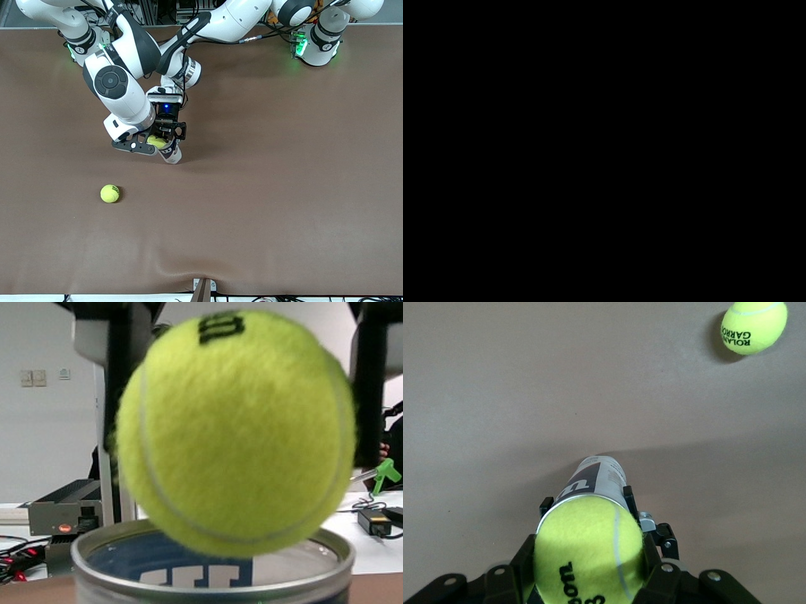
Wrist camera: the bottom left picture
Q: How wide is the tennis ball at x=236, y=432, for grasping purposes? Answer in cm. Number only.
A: 5.5
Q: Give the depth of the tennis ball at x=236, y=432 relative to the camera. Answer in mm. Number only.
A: 91
